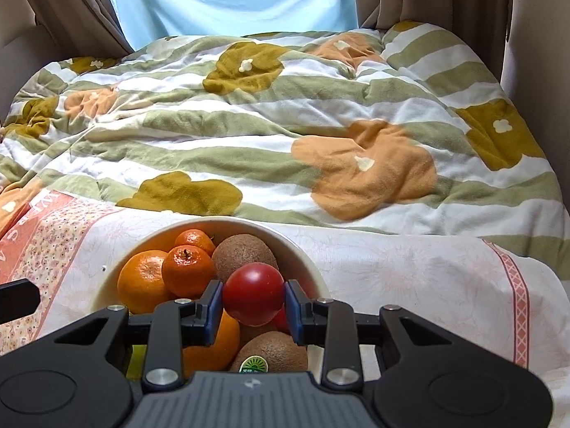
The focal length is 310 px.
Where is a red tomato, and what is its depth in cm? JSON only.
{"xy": [253, 293], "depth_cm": 13.2}
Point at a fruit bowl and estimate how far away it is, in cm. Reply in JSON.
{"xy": [313, 268], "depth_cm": 21.6}
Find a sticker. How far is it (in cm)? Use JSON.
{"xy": [253, 365], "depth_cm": 17.2}
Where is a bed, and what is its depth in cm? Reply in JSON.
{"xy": [398, 177], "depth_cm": 50.6}
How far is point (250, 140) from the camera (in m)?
0.63
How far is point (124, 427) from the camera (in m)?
0.04
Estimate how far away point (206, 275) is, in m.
0.20
